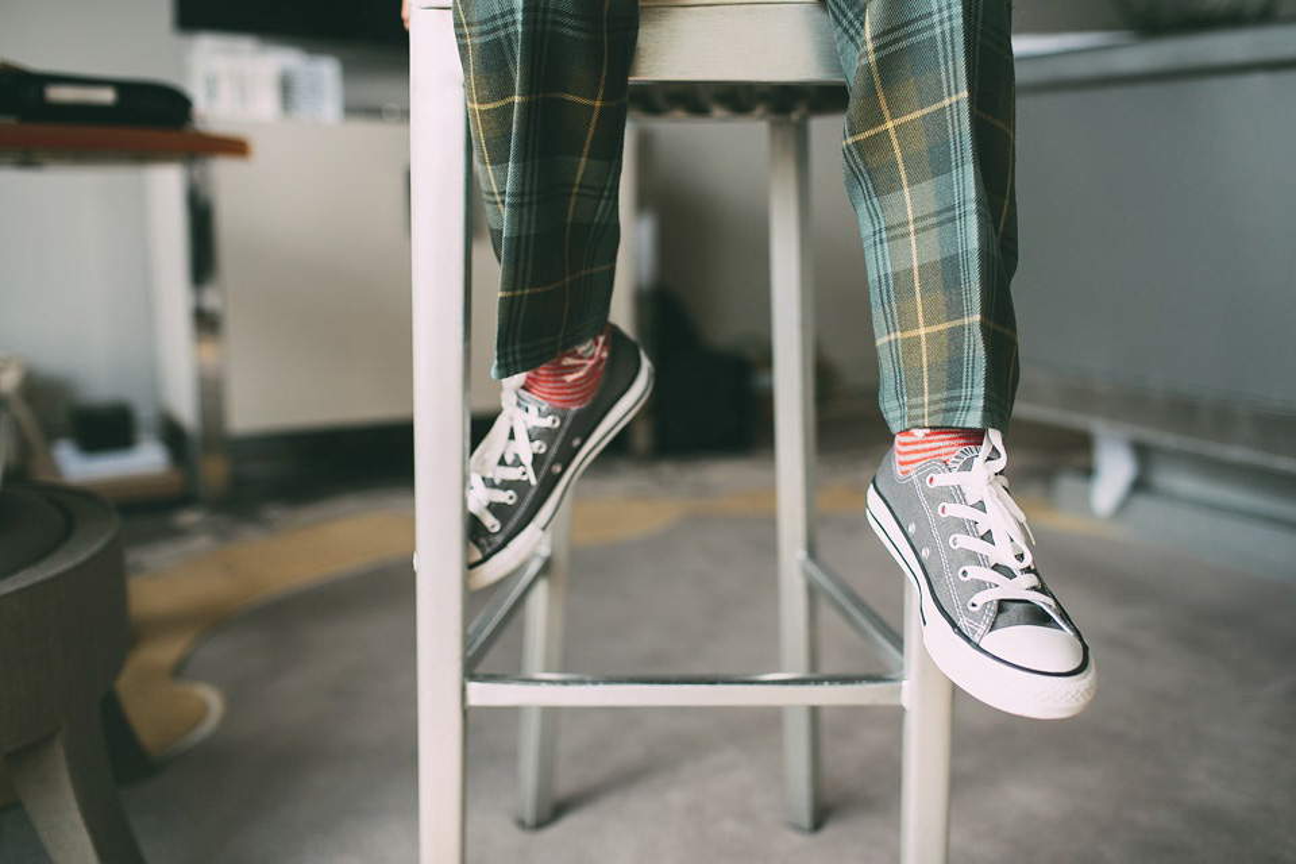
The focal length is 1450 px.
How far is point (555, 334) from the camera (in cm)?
116.0
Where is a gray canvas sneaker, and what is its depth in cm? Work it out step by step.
Location: (982, 583)
Opposite edges: (893, 451), (1055, 716)
Size in the image = √((1055 - 893)² + (716 - 451)²) = 311 px
Actual size ≈ 22.6 cm
Distance = focal length · actual size / size in the image = 1450 · 22.6 / 311 = 105.4 cm
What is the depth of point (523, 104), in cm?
106.7
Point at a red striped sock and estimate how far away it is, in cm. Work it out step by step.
Location: (932, 446)
Opposite edges: (895, 454), (984, 434)
Size in the image = √((984 - 895)² + (454 - 434)²) = 91 px
Actual size ≈ 7.0 cm
Distance = focal length · actual size / size in the image = 1450 · 7.0 / 91 = 111.5 cm
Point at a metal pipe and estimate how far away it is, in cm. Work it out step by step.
Location: (679, 689)
Opposite edges: (469, 693), (898, 689)
Size in the image = √((898 - 469)² + (693 - 689)²) = 429 px
Actual size ≈ 34.6 cm
Distance = focal length · actual size / size in the image = 1450 · 34.6 / 429 = 116.9 cm
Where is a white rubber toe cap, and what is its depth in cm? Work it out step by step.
Location: (1036, 648)
Opposite edges: (982, 639), (1083, 655)
Size in the image = √((1083 - 982)² + (655 - 639)²) = 102 px
Actual size ≈ 7.2 cm
Distance = focal length · actual size / size in the image = 1450 · 7.2 / 102 = 102.4 cm
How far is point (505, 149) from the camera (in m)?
1.084
